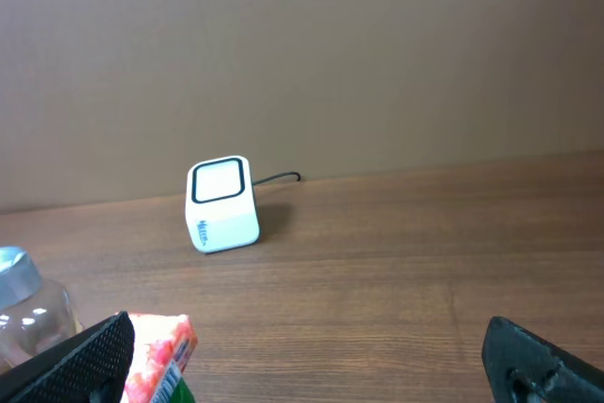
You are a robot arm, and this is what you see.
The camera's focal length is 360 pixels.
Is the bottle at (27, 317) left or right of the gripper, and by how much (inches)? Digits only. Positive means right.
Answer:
-6.4
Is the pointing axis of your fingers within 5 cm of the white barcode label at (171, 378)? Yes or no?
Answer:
no
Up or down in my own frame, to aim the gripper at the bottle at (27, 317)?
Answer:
down
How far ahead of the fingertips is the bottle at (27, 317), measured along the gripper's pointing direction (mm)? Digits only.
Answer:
88
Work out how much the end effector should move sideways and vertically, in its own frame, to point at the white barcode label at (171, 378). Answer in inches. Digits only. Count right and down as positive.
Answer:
(-2.9, 3.8)
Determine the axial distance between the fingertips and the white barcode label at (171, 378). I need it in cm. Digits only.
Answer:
6.3
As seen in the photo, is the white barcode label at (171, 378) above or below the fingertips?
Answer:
below
